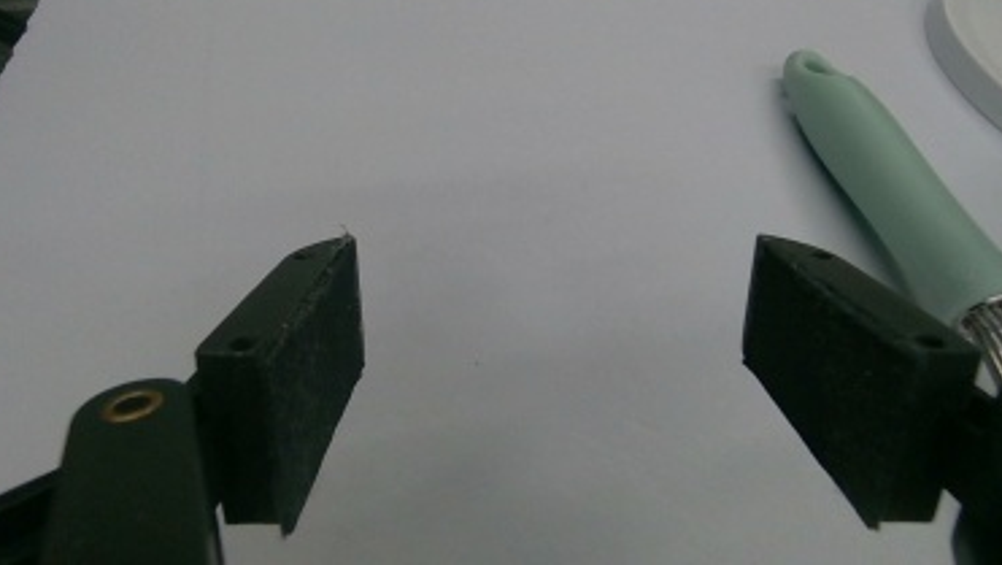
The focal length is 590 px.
How wide does the hand have to open to take the pale green handle? Tell me briefly.
Answer: 2.4 cm, roughly.
